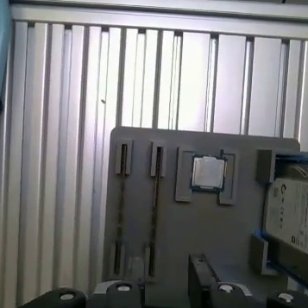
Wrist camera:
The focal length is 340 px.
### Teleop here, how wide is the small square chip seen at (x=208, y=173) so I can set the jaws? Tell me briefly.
Width-wise, the small square chip seen at (x=208, y=173) comes in at 0.033 meters.

